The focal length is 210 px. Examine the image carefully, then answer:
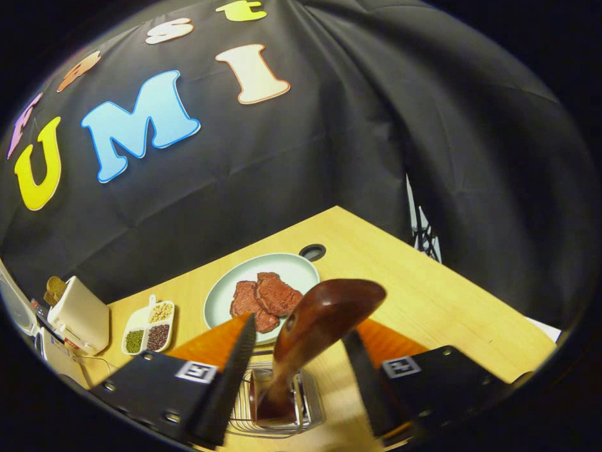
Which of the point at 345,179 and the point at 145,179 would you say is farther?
the point at 345,179

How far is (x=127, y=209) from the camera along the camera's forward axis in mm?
420

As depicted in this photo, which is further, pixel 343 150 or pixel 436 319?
pixel 343 150

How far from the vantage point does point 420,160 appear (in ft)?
1.672

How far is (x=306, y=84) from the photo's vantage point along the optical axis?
49.8 centimetres

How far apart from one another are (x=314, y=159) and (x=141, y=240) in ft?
1.865

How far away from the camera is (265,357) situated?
7.91 inches

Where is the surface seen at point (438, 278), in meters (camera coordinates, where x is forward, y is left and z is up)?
(0.239, -0.198, -0.084)

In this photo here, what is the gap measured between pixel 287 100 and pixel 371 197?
1.400ft

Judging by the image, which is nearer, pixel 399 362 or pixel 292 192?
pixel 399 362

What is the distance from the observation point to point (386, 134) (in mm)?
544

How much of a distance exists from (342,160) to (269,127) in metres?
0.240

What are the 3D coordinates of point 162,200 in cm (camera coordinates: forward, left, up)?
(46.2, 37.1, 7.9)

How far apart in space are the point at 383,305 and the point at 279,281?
0.517 ft

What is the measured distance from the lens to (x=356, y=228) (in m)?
0.423

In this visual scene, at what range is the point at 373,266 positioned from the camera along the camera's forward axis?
308mm

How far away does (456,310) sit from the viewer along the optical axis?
18.1 centimetres

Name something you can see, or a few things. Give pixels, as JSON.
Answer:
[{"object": "wooden spoon", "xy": [318, 327]}, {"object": "wire chopstick holder", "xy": [276, 404]}]
